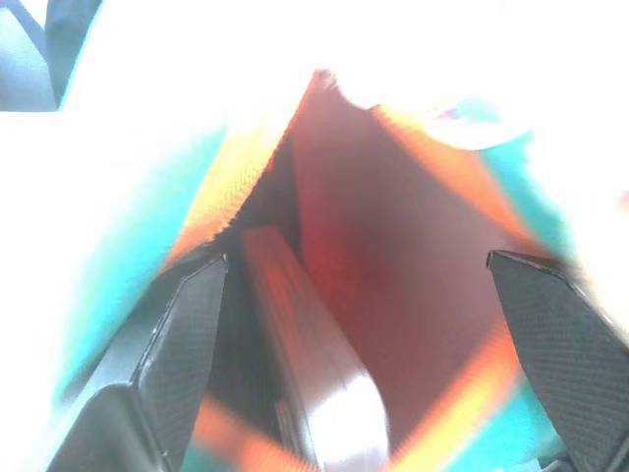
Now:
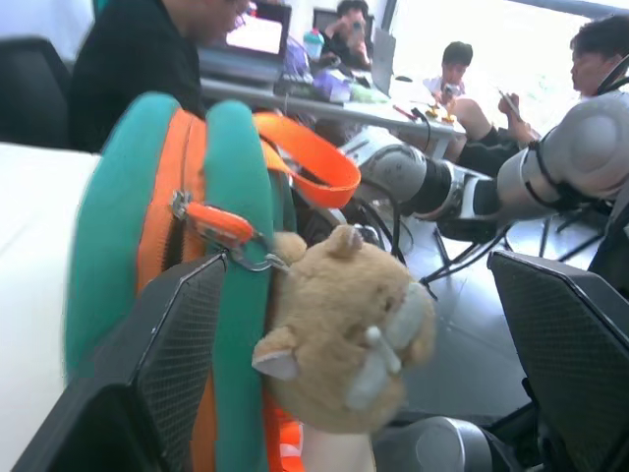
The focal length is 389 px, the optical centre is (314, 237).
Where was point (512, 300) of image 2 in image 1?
on the gripper
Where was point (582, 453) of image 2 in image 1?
on the gripper
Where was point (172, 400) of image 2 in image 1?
on the gripper
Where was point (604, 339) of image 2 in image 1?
on the gripper
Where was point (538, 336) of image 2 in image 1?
on the gripper
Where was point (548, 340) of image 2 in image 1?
on the gripper
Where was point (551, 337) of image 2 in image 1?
on the gripper
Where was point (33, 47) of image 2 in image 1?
out of view
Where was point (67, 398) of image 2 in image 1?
on the gripper
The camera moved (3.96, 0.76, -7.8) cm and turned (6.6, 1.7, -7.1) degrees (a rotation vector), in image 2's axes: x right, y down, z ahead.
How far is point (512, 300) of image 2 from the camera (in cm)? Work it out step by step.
In image 1: it moves with the camera, so can't triangulate
Depth by eye ≈ 9.3 cm
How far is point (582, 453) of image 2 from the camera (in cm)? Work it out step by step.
In image 1: it moves with the camera, so can't triangulate
Depth by eye ≈ 6.9 cm
